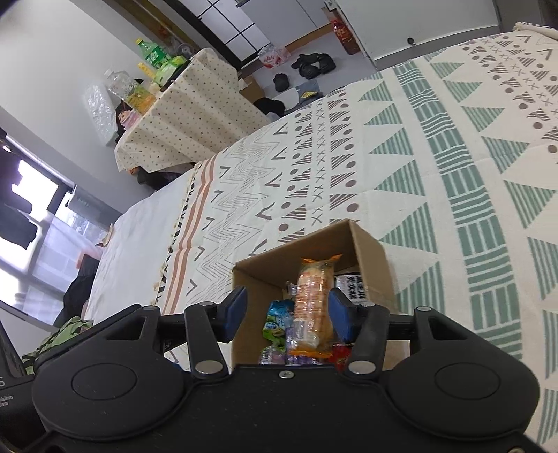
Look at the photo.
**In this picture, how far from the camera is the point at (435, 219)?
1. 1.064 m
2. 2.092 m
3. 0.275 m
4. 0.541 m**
3

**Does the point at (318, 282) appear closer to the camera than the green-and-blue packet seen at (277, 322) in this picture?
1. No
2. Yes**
2

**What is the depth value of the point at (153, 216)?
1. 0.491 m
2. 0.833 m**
2

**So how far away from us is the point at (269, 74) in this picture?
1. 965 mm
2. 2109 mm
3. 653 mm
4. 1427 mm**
2

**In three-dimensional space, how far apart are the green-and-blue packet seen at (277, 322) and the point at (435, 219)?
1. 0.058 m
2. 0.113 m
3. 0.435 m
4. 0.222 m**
4

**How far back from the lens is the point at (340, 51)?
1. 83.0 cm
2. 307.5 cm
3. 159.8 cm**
3

